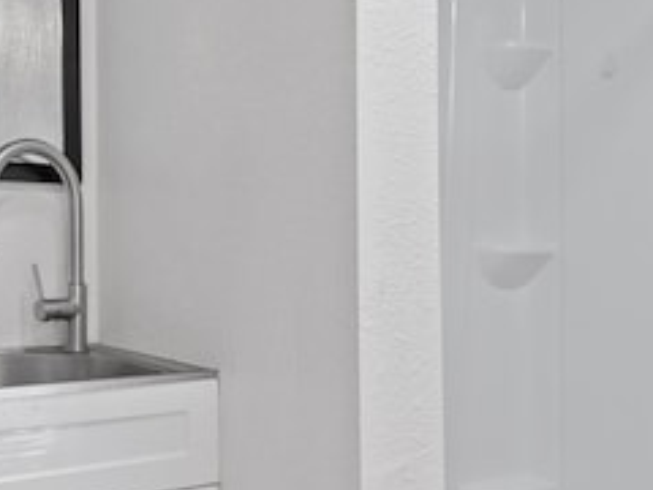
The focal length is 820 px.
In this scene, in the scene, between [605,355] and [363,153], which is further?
[605,355]

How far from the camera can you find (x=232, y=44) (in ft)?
4.08

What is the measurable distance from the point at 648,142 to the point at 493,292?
0.54 meters

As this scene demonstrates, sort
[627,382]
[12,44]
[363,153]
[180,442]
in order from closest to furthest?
[363,153]
[180,442]
[12,44]
[627,382]

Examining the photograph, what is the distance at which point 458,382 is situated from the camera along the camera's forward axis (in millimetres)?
2217

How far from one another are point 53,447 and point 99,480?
0.08 m

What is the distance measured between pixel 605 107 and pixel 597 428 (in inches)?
33.1

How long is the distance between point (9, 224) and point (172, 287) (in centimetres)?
43

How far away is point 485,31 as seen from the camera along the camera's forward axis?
232cm

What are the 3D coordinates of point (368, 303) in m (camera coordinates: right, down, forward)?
(0.05, 0.07, 1.02)

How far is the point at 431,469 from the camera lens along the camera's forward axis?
108 centimetres

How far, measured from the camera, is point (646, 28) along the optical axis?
84.6 inches

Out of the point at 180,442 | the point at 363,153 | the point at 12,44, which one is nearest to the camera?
the point at 363,153

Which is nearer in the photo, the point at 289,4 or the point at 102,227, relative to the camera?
the point at 289,4

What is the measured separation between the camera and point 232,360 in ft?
4.12

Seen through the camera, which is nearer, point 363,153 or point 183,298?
point 363,153

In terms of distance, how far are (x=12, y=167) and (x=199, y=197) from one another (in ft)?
1.65

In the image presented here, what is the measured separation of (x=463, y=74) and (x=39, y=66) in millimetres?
1138

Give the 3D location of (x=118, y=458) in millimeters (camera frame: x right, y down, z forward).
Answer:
(-303, 308, 1158)

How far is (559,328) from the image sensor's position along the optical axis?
235 cm

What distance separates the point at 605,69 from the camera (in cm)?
224

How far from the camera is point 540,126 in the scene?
239 cm

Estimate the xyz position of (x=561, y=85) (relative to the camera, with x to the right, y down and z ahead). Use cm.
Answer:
(64, -44, 236)
